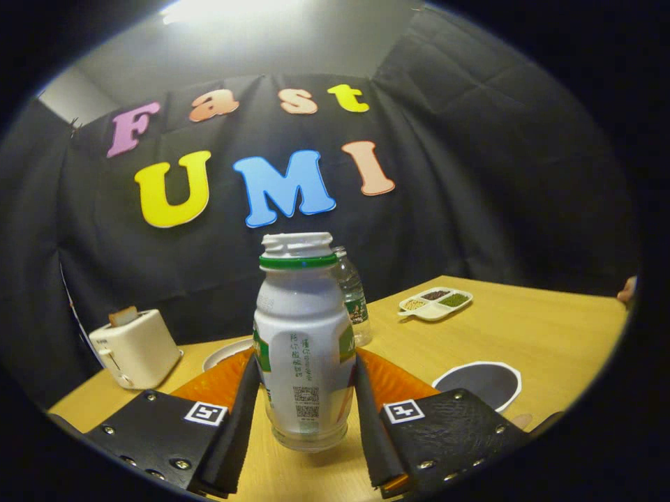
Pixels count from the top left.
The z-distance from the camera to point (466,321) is 37.4 cm.
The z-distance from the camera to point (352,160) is 86.2 cm.
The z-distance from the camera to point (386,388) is 8.5 cm.
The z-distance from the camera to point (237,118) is 72.0 cm.
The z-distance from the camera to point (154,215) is 58.5 cm.
